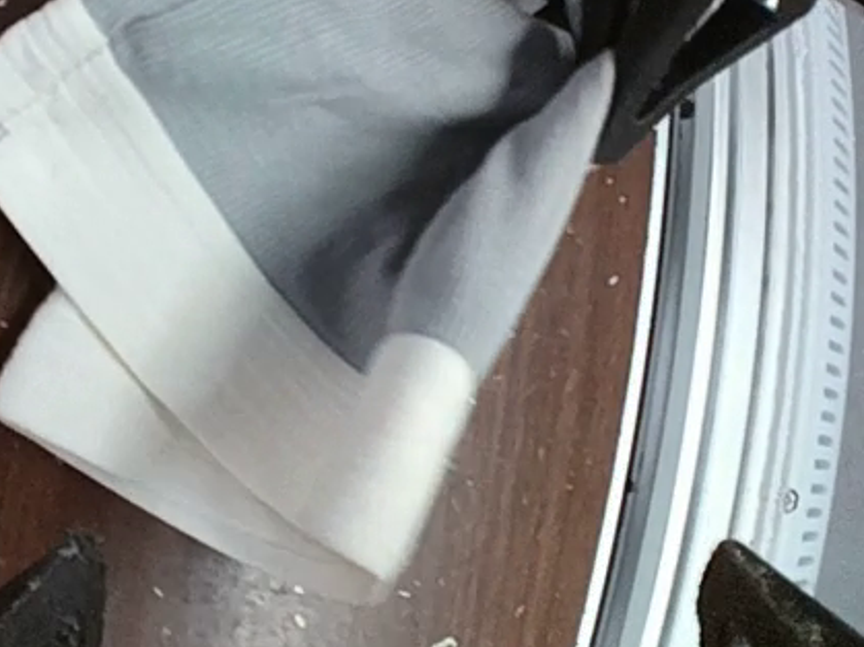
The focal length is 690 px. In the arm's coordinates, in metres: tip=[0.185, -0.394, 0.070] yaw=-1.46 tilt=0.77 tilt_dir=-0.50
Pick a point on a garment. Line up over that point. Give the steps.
Garment: at (287, 151)
Where the gripper would land: (299, 522)
Offset right in the picture ≈ -0.001 m
Offset up in the picture ≈ 0.079 m
Picture right, in the arm's axes = (cos(yaw), sin(yaw)) = (cos(-1.46), sin(-1.46)) = (0.111, -0.994)
Picture up, in the arm's axes = (-sin(yaw), cos(yaw)) = (0.994, 0.111)
Move = offset right × picture right + offset up × picture up = -0.001 × (0.111, -0.994) + 0.079 × (0.994, 0.111) = (0.078, 0.010) m
New position = tip + move = (0.185, -0.394) + (0.078, 0.010) = (0.263, -0.384) m
Length of the move = √(0.078² + 0.010²) = 0.079 m
Lined up before the move (within 0.02 m)? 0.079 ≥ 0.02, so no
